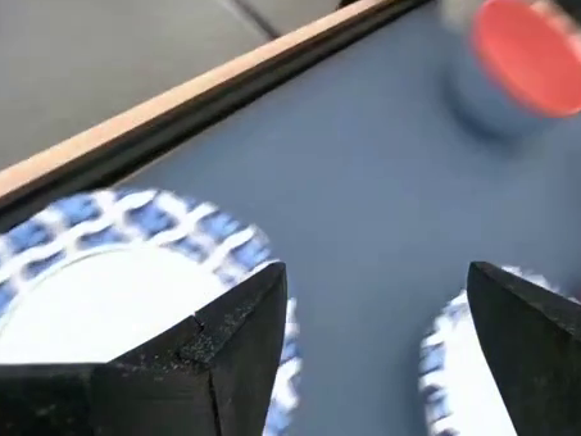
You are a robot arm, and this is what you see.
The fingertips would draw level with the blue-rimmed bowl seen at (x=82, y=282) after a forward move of 113 mm.
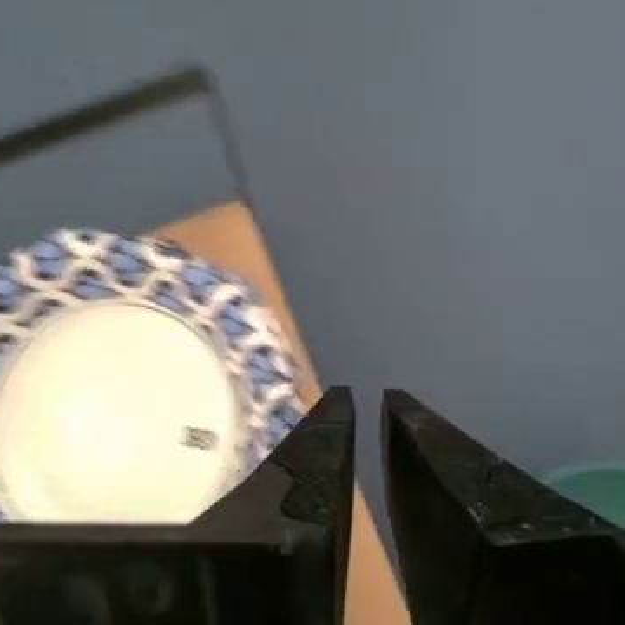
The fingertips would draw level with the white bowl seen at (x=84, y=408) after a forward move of 156 mm.
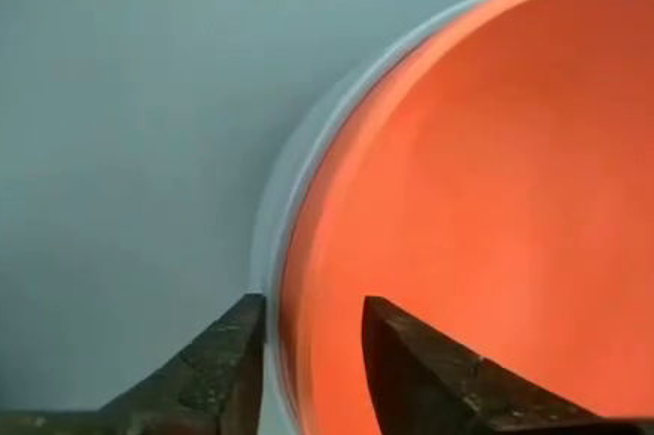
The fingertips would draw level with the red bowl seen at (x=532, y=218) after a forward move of 79 mm.
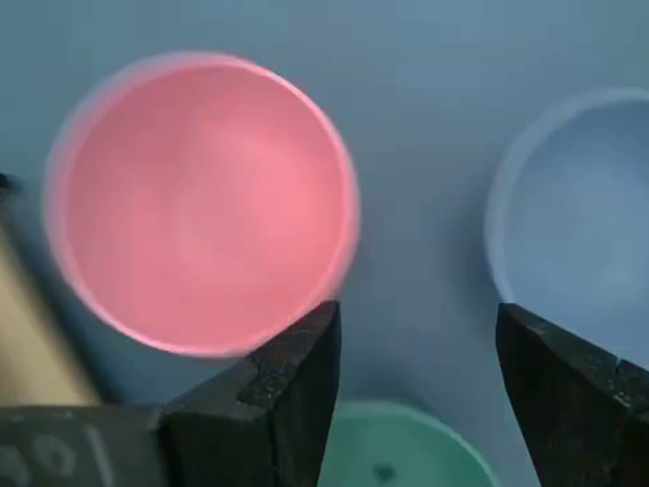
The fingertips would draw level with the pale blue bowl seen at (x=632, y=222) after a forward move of 199 mm.
